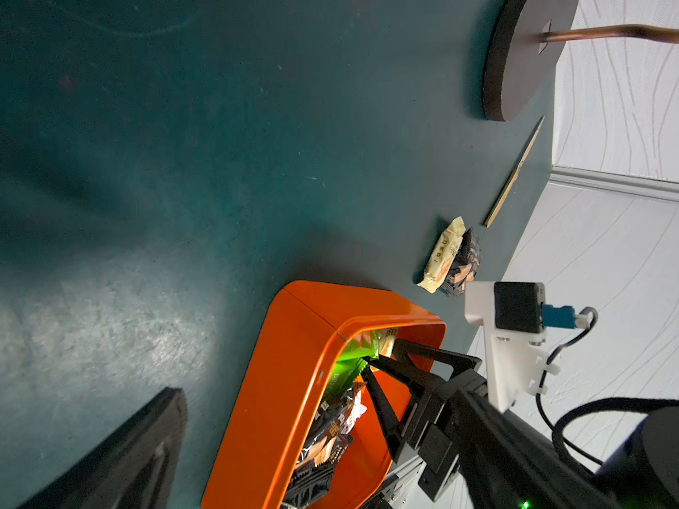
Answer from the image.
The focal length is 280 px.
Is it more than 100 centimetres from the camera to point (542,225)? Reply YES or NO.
NO.
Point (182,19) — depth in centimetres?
10 centimetres.
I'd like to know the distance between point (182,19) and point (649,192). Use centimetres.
91 centimetres.
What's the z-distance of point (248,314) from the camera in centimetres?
17 centimetres.
